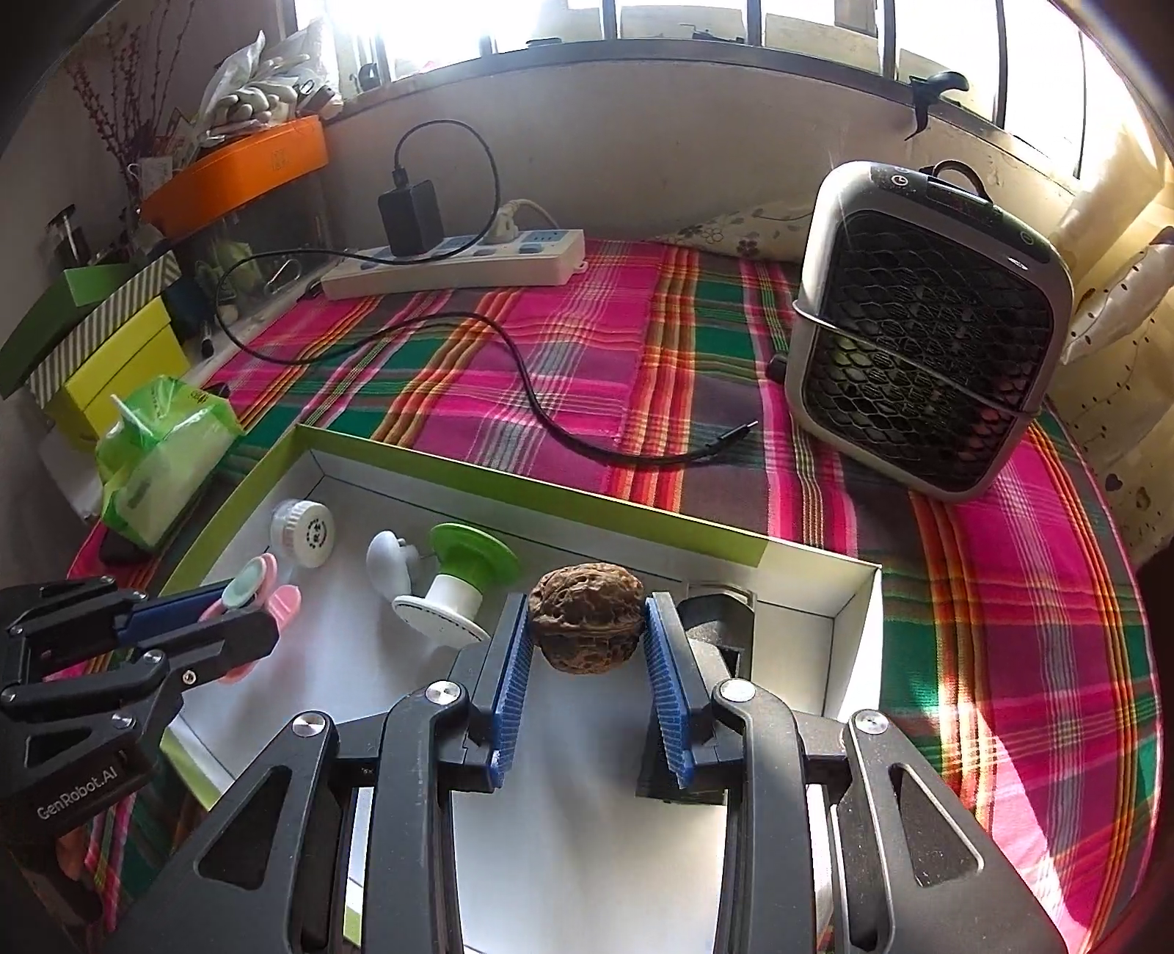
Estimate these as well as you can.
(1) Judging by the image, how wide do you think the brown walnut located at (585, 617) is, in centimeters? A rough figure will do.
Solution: Looks like 3 centimeters.
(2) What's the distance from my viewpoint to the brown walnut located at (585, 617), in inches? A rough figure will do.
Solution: 4 inches or so.
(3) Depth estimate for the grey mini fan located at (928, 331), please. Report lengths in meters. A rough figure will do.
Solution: I'd estimate 0.12 meters.
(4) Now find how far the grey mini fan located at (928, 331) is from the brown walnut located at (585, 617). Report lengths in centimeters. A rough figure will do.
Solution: I get 16 centimeters.
